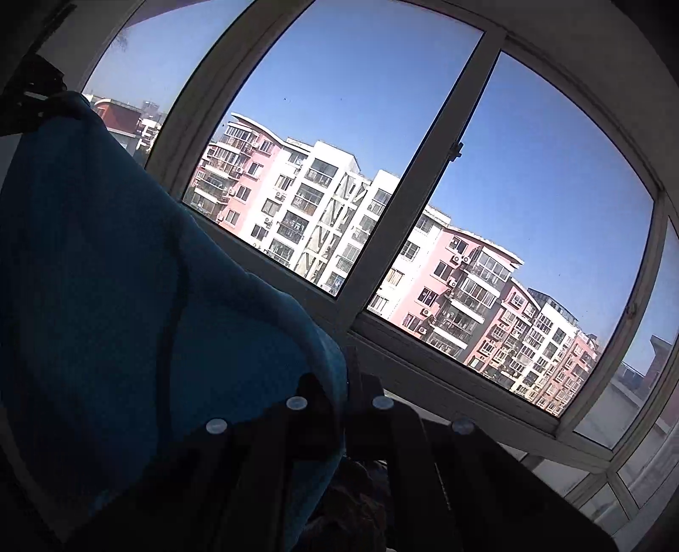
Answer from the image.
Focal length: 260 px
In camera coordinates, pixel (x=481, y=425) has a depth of five hundred forty-three millimetres.
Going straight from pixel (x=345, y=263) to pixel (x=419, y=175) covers two hundred sixty-five millimetres.
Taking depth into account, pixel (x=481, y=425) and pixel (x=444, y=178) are six hundred thirty-nine millimetres apart.
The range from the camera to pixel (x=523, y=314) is five hundred sixty-one millimetres.
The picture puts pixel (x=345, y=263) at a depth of five hundred ninety-five millimetres.
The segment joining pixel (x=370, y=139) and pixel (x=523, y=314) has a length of five hundred eighty-nine millimetres.
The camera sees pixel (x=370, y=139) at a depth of five hundred fifty-two millimetres.
